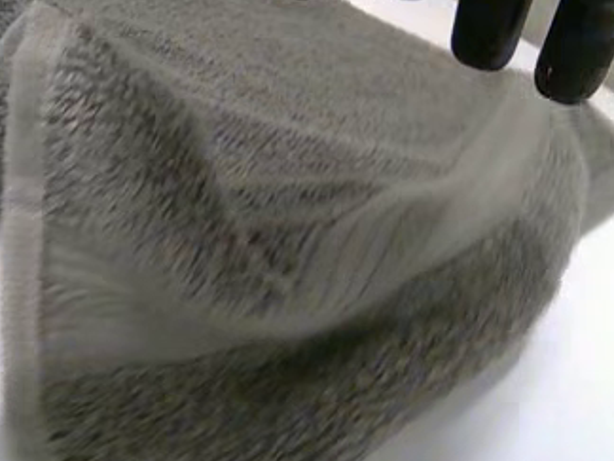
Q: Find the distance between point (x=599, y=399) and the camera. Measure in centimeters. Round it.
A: 34 centimeters
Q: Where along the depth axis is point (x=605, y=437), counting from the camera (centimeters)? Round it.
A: 33 centimeters
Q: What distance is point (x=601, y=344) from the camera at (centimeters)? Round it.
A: 37 centimeters
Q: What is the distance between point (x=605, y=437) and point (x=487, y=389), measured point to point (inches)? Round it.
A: 2 inches
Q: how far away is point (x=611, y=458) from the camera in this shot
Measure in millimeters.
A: 321 millimeters
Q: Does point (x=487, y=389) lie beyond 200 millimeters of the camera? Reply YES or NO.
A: YES
